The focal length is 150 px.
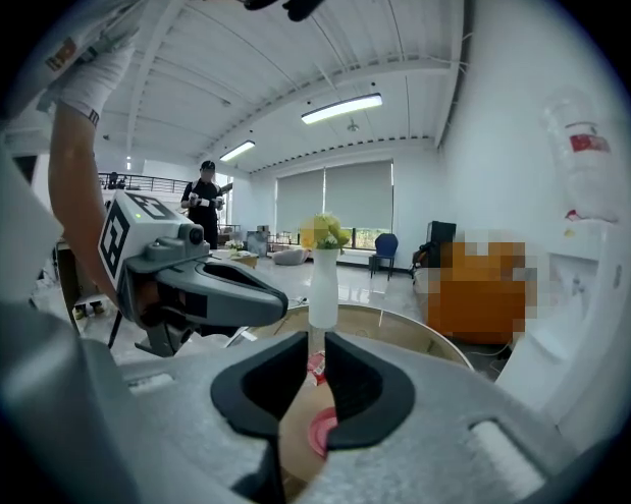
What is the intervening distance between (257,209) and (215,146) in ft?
7.45

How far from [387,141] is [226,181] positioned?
586.4 cm

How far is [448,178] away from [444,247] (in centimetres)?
146.1

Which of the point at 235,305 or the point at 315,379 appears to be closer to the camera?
the point at 235,305

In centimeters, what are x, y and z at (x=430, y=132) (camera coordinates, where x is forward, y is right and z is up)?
(222.4, 233.6, 245.7)

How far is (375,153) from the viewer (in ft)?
10.15

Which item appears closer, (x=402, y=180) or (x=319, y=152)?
(x=402, y=180)

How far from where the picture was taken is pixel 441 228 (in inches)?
81.37

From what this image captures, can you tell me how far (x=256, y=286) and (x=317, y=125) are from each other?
3.49 m

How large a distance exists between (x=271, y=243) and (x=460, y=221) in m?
4.44

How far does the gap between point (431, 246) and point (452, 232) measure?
0.91m

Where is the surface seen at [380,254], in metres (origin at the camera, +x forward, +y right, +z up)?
(2.792, 1.244, -0.036)

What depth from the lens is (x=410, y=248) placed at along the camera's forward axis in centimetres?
294.0

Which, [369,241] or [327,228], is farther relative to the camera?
[369,241]

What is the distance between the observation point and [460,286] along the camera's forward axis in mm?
682

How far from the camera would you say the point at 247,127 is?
7.420 feet

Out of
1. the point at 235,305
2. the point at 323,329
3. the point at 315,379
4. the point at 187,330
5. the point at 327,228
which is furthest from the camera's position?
the point at 323,329

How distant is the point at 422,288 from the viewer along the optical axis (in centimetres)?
106.7

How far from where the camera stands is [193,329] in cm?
13.8

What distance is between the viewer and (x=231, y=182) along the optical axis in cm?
526.4

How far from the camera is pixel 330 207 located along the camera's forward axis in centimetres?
383.0

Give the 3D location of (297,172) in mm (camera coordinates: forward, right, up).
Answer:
(4115, -529, 2280)

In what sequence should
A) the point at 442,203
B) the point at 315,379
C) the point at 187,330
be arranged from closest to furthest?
1. the point at 187,330
2. the point at 315,379
3. the point at 442,203
